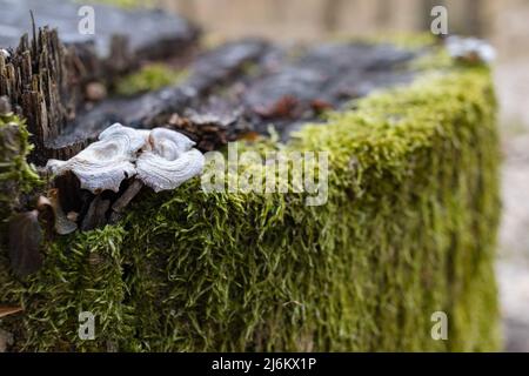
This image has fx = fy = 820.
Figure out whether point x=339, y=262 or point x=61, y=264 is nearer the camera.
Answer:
point x=61, y=264
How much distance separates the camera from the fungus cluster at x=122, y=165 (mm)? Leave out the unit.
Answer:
278
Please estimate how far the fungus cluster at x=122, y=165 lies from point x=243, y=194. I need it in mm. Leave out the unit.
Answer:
49
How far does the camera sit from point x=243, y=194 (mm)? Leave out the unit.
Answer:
303
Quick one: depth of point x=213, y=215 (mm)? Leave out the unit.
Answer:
296
